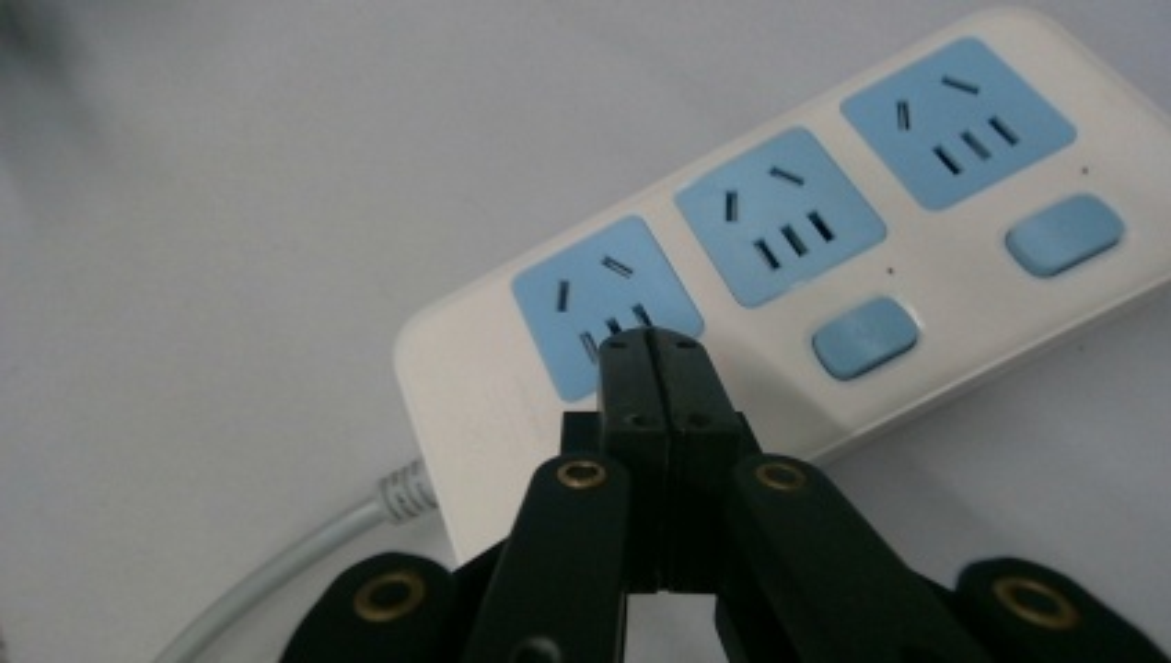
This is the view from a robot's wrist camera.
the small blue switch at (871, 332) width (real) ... 0.4 inches.
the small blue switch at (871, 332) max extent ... 0.7 inches.
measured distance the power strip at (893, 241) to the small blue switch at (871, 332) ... 0.8 inches.
